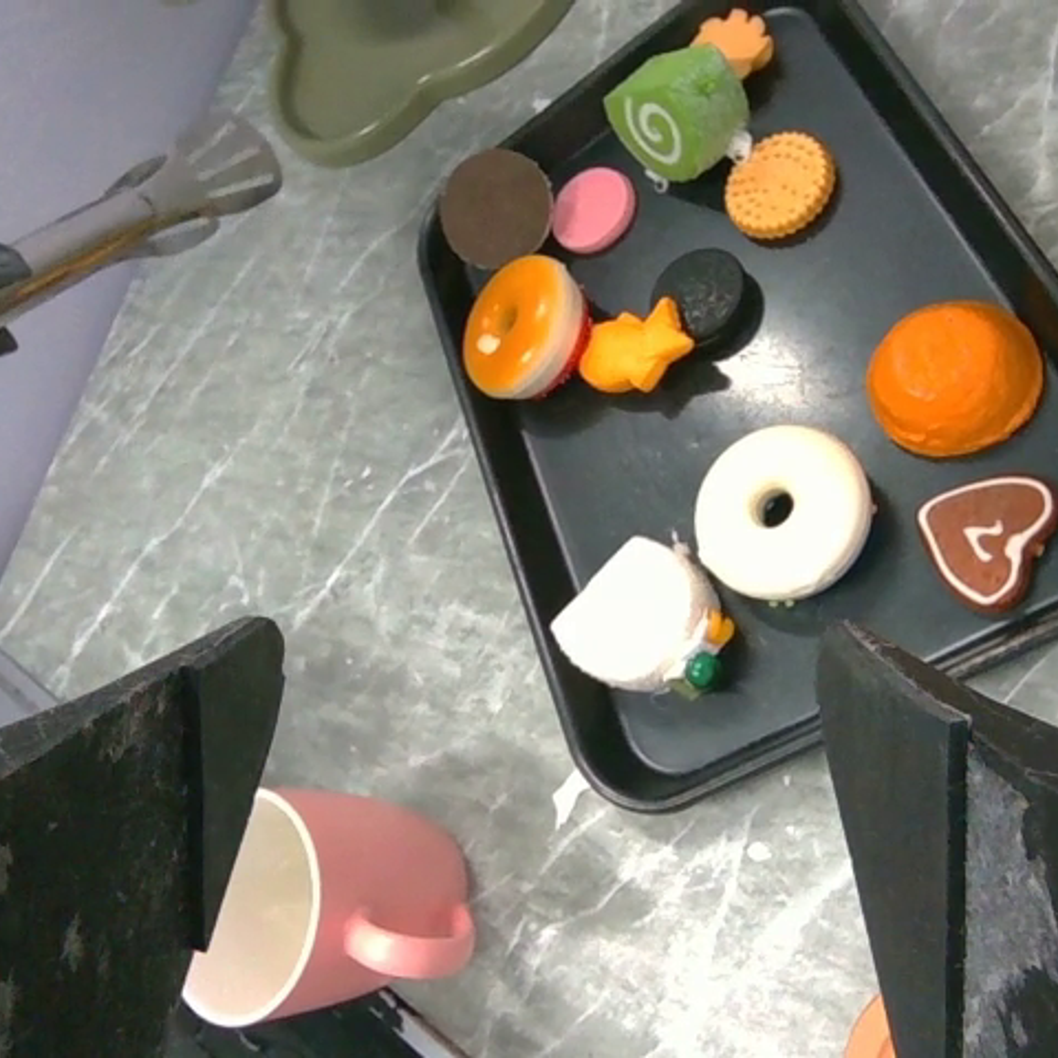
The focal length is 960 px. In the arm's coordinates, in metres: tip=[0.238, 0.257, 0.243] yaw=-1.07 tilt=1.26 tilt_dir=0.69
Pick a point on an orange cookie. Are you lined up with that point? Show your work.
Orange cookie: at (776, 192)
Where the gripper would land if it went straight down: (907, 765)
Offset right in the image ~ -0.025 m
Offset up in the image ~ 0.242 m
Image right, in the arm's axes = (cos(yaw), sin(yaw)) = (cos(-1.07), sin(-1.07)) = (0.480, -0.877)
Image up, in the arm's axes = (-sin(yaw), cos(yaw)) = (0.877, 0.480)
Move = offset right * image right + offset up * image up = -0.025 * (0.480, -0.877) + 0.242 * (0.877, 0.480) = (0.200, 0.138) m
Goal = tip + move = (0.238, 0.257) + (0.200, 0.138) = (0.438, 0.395) m
Distance to move = sqrt(0.200**2 + 0.138**2) = 0.243 m
Lined up (within 0.02 m)? 0.243 >= 0.02, so no
